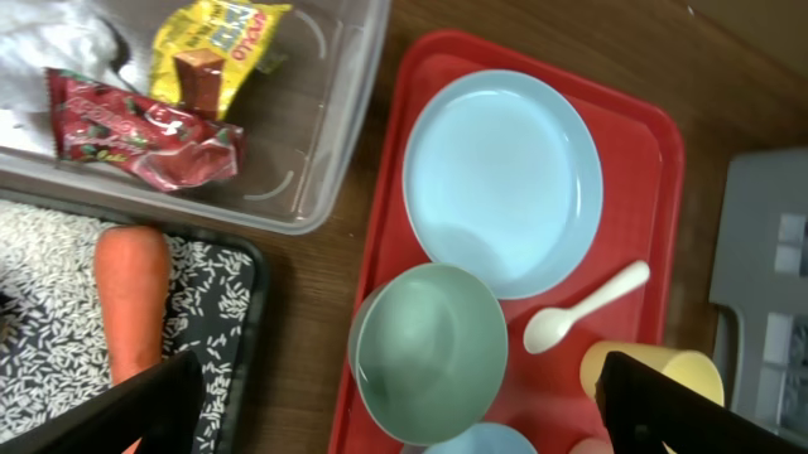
How far do the arm's fingertips sit from the red tray at pixel x=380, y=227? A rough figure will do.
Answer: approximately 0.22 metres
For alignment with the yellow wrapper at pixel x=221, y=32, would you move the gripper left or right?
Answer: left
Sideways and up-down adjustment to point the claw at the red wrapper at pixel x=128, y=126? A rough figure will do.
Answer: 0.16 metres left, 0.02 metres up
Is the tool tip left of the orange carrot? Return a boolean.
Answer: false
What's the approach distance from the fingertips to the pale green bowl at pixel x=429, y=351? A rough figure will do.
Answer: approximately 0.18 metres
What is the distance between the camera and the light blue plate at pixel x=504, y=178? A rough figure will do.
Answer: approximately 0.35 metres
What is the fingertip distance to the black tray at pixel x=241, y=367? A rough figure will do.
Answer: approximately 0.23 metres
